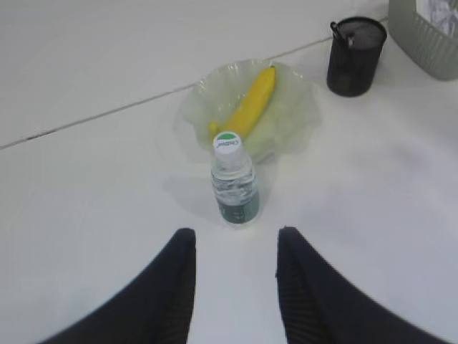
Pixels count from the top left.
what depth is the bottle located at (234, 180) at
1: 0.41 m 2: 0.22 m
1

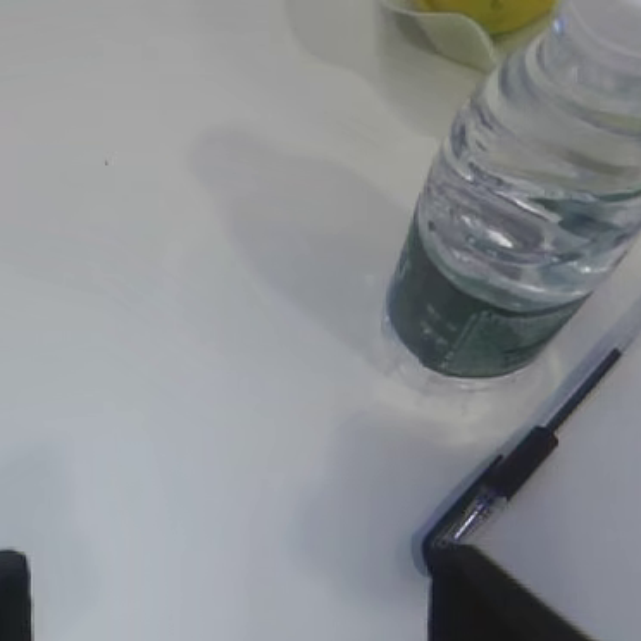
what depth is the bottle located at (548, 176) at
1: 0.07 m 2: 0.10 m 3: 0.14 m 4: 0.20 m
4

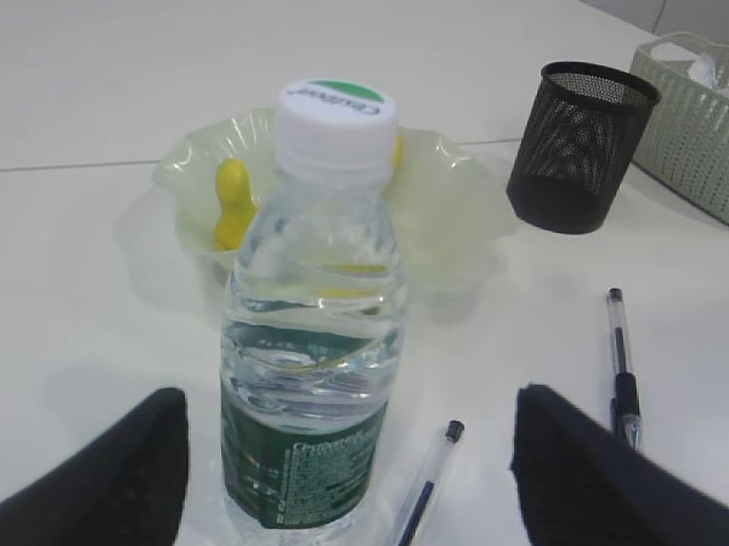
what depth is the bottle located at (314, 300) at
1: 0.78 m 2: 0.36 m 3: 1.69 m 4: 0.16 m
4

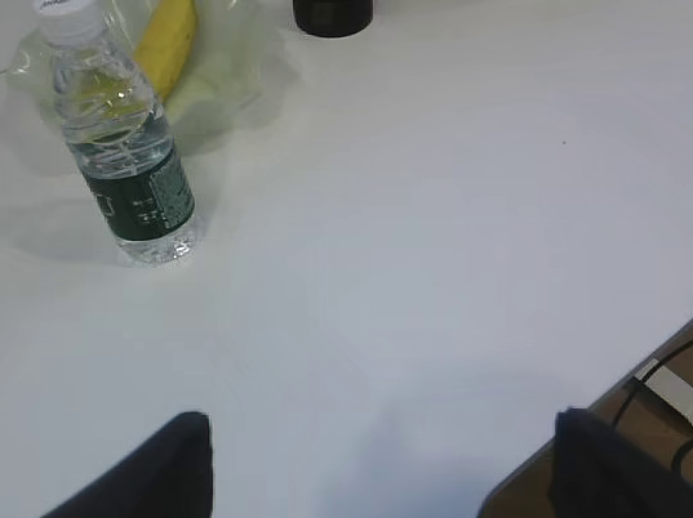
what depth is the bottle located at (107, 106) at
1: 0.17 m 2: 0.36 m
2

